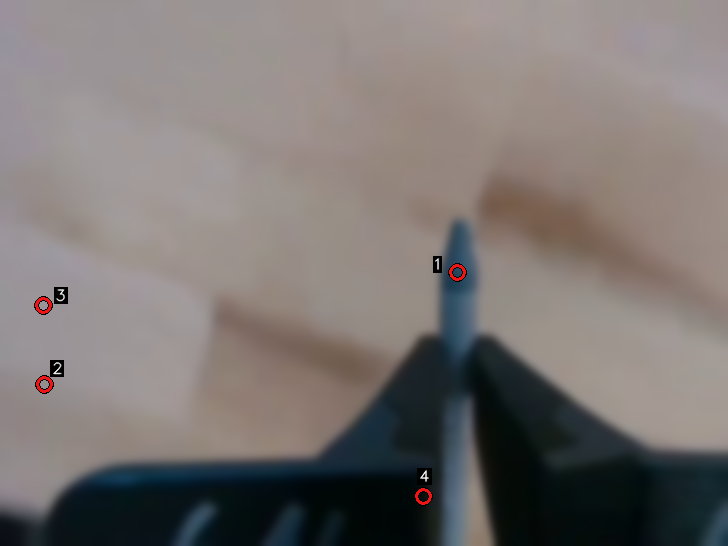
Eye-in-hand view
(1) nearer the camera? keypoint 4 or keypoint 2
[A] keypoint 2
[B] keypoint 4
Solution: [B]
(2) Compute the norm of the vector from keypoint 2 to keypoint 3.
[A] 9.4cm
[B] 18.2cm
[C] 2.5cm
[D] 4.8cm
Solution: [C]
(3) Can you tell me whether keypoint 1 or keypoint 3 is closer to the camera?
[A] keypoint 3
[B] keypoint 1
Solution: [B]
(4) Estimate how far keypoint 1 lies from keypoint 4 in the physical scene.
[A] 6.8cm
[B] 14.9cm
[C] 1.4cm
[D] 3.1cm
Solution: [A]
